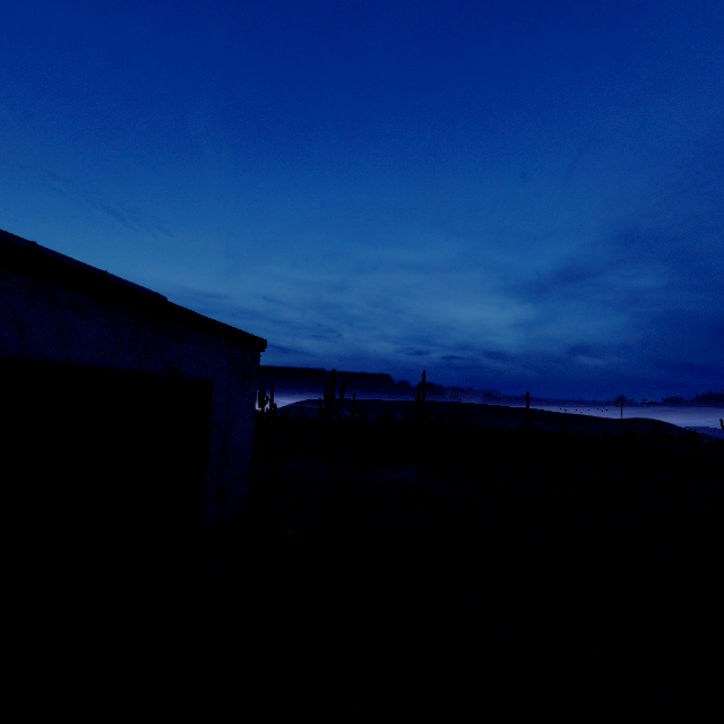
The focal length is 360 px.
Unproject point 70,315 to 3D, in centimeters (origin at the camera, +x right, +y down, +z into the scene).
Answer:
(-313, -50, 388)

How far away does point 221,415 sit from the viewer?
6.41 m

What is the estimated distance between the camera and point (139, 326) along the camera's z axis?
4.73 meters

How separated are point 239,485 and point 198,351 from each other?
111 inches

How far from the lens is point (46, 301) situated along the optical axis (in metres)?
3.64

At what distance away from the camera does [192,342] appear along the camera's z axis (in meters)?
5.66

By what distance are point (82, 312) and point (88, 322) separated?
131mm

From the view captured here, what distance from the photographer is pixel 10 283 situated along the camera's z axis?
11.0ft

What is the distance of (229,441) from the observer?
6641 millimetres

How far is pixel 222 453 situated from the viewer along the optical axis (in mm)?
6453

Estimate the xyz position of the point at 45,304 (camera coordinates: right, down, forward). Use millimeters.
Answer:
(-3187, -576, 3648)

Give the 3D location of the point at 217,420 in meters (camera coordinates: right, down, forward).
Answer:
(-2.52, 1.02, 6.32)

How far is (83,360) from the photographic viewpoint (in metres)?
4.02

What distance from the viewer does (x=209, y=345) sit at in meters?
6.05

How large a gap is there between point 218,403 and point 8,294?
3371 millimetres
